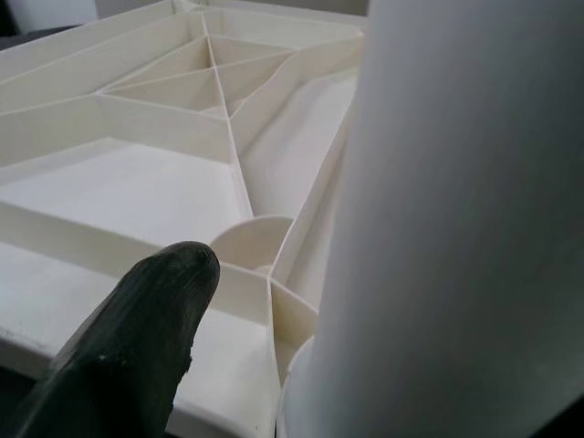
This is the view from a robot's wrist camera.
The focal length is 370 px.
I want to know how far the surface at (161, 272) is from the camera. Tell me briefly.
71 mm.
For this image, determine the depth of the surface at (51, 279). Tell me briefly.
Close to 137 mm.
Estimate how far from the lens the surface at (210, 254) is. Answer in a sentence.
It's about 94 mm away.
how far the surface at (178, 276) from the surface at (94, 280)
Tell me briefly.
Estimated: 84 mm.
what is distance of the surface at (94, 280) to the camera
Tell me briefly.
139 mm from the camera.
